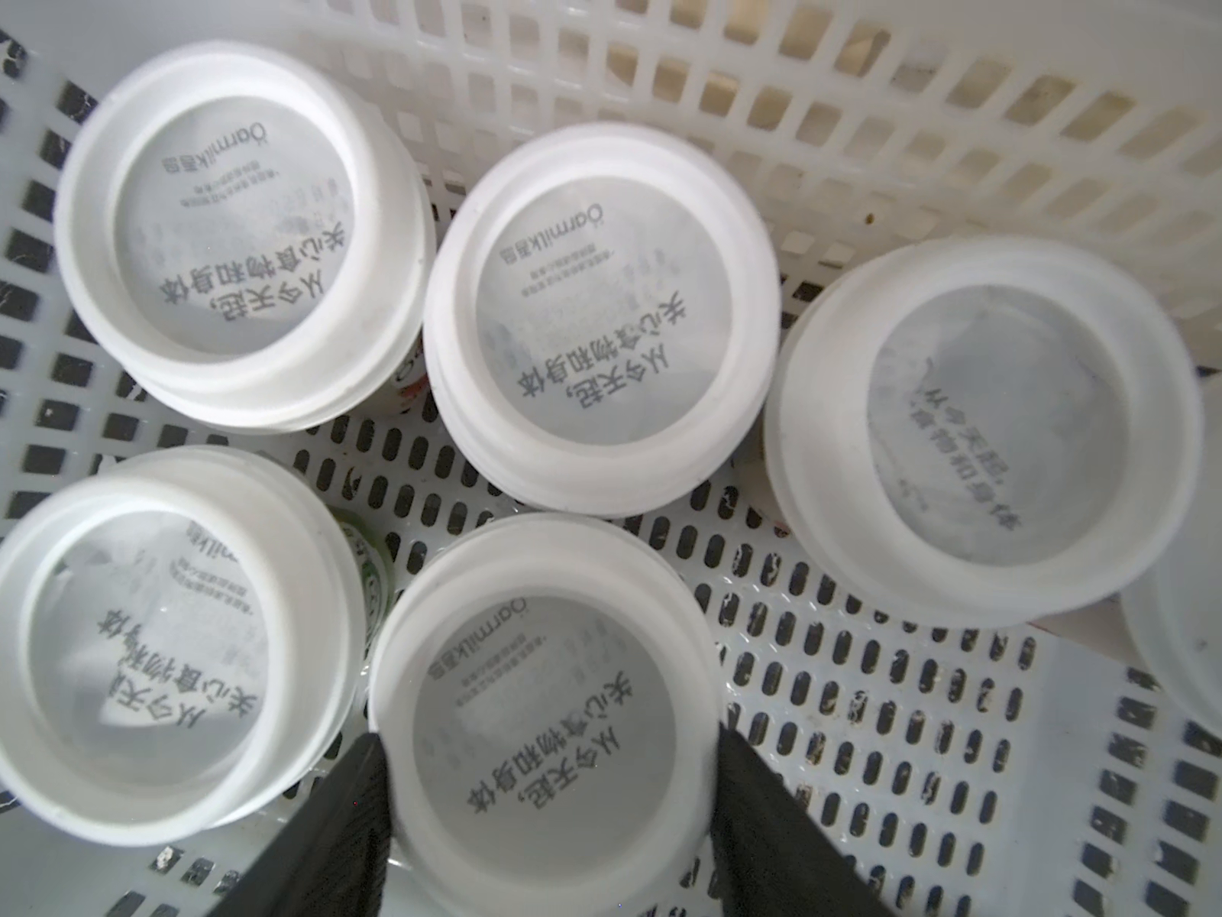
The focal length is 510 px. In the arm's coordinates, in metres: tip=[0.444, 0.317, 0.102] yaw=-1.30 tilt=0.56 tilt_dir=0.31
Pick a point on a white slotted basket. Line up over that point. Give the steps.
White slotted basket: pixel (1008, 778)
Where the gripper would land: (553, 757)
Error right in the picture ≈ 0.145 m
Error up in the picture ≈ -0.035 m
Picture right, in the arm's axes = (cos(yaw), sin(yaw)) = (cos(-1.30), sin(-1.30)) = (0.267, -0.964)
Picture up, in the arm's axes = (-sin(yaw), cos(yaw)) = (0.964, 0.267)
Move = error right × picture right + error up × picture up = 0.145 × (0.267, -0.964) + (-0.035) × (0.964, 0.267) = (0.005, -0.149) m
Target = tip + move = (0.444, 0.317) + (0.005, -0.149) = (0.449, 0.168) m
Length of the move = √(0.005² + (-0.149)²) = 0.149 m
Already lined up (within 0.02 m)? 0.149 ≥ 0.02, so no
